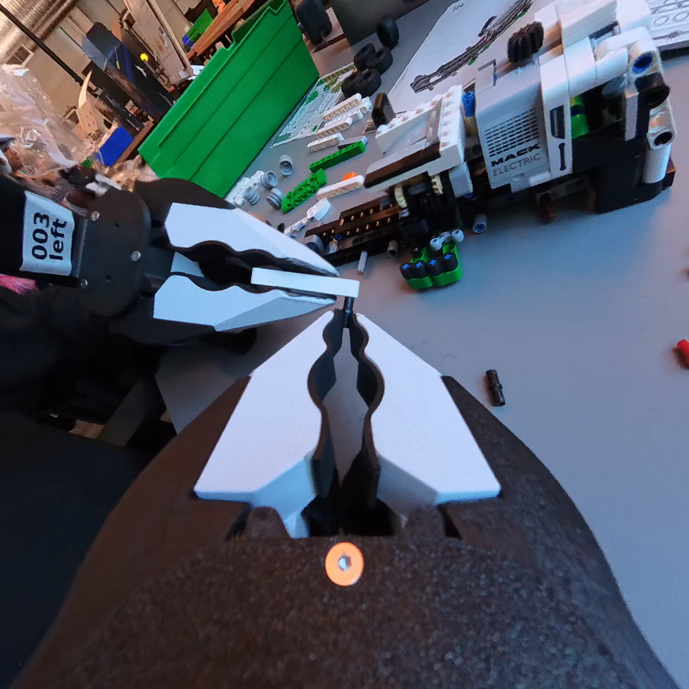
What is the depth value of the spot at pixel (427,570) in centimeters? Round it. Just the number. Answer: 5
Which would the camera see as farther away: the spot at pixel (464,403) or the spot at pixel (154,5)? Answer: spot at pixel (154,5)
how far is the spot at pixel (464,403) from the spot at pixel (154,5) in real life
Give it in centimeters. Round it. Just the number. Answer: 128
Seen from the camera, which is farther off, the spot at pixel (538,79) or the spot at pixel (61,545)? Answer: spot at pixel (61,545)
